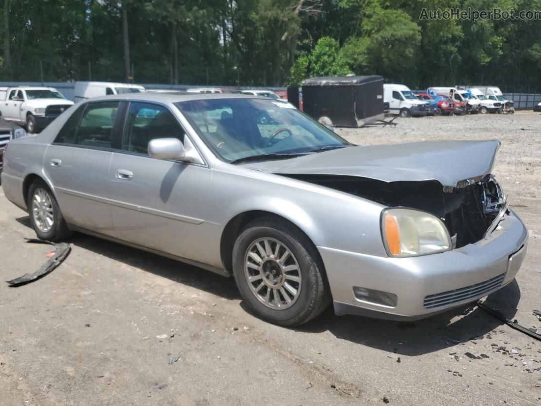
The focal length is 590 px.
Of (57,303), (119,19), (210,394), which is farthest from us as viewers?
(119,19)

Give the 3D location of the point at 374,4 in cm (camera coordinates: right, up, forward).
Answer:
(989, 1885, 5621)

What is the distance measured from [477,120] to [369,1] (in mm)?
26740

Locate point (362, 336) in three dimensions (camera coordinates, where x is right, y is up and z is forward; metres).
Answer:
(0.62, -0.90, 3.95)

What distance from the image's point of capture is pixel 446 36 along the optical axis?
58758mm

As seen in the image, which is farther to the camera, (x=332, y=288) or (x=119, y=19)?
(x=119, y=19)

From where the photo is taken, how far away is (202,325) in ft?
13.6

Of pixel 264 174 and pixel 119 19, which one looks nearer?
pixel 264 174

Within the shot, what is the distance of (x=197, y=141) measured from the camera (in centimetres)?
457

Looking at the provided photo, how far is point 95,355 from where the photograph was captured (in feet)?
12.1

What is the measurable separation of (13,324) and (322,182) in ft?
7.91

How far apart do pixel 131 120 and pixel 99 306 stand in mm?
1655

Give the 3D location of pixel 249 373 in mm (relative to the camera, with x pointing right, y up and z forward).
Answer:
(-123, -1005, 3452)

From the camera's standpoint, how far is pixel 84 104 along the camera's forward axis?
229 inches

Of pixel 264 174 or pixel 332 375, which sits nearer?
pixel 332 375

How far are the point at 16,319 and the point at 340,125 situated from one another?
23.8 m

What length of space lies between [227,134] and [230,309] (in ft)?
4.52

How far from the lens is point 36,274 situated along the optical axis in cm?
520

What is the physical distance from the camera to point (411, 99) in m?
40.2

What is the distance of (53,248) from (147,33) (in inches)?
1677

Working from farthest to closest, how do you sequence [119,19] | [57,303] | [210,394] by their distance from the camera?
[119,19], [57,303], [210,394]

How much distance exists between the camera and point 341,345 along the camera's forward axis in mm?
3808

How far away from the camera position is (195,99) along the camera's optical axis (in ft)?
16.4
